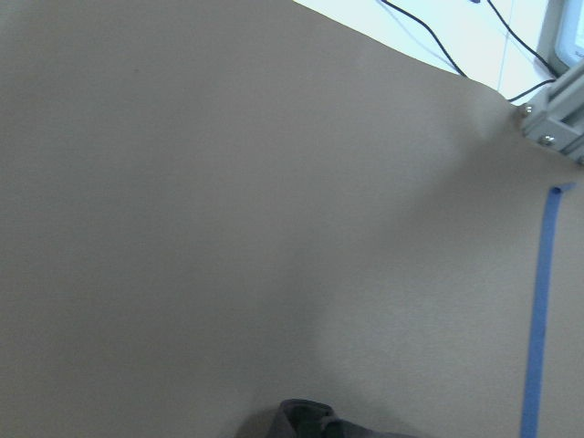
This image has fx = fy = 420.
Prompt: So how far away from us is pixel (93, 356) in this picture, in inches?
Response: 7in

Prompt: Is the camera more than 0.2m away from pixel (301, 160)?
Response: yes

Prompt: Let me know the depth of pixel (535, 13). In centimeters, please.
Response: 57cm

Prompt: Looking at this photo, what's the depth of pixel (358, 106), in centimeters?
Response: 28cm

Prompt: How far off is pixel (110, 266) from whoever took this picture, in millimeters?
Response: 203mm

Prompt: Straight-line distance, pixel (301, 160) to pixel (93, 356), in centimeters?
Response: 15cm

